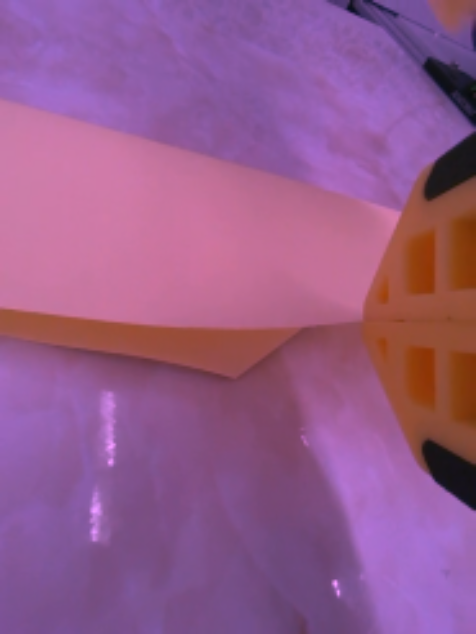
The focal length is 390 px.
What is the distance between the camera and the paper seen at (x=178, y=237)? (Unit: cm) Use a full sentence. From the viewpoint of this photo, the paper seen at (x=178, y=237) is 12.6 cm away.
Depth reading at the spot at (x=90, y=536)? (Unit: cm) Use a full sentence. The spot at (x=90, y=536) lies at roughly 7.3 cm from the camera.
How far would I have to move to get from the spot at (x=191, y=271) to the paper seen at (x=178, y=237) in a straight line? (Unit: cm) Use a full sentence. Taking depth into account, the spot at (x=191, y=271) and the paper seen at (x=178, y=237) are 1.5 cm apart.
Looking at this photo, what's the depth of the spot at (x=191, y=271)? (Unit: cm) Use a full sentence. From where the picture was taken, the spot at (x=191, y=271) is about 11.9 cm away.
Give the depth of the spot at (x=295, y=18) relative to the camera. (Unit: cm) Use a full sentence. The estimated depth of the spot at (x=295, y=18) from the camera is 35.6 cm.
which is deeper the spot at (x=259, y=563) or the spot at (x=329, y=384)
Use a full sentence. Measured from the camera, the farther of the spot at (x=259, y=563) and the spot at (x=329, y=384) is the spot at (x=329, y=384).
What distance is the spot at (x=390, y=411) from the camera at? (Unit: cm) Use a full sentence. The spot at (x=390, y=411) appears at a camera distance of 11.9 cm.
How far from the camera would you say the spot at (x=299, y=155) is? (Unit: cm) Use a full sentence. By my estimate, the spot at (x=299, y=155) is 19.7 cm from the camera.
